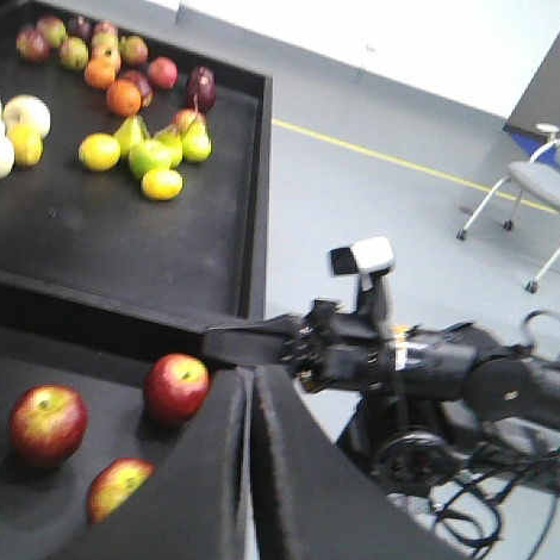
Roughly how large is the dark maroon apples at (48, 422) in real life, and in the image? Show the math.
True span ≈ 8.0 cm
Edges: (48, 385), (48, 468)
Span in the image = 468 - 385 = 83 px
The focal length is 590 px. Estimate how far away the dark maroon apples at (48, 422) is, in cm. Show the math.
Depth = focal length · true span / span in the image = 590 · 8.0 / 83 = 56.9 cm
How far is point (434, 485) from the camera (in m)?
0.500
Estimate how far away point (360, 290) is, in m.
0.483
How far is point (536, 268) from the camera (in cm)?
305.0
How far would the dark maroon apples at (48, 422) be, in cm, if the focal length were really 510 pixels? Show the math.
Depth = focal length · true span / span in the image = 510 · 8.0 / 83 = 49.2 cm
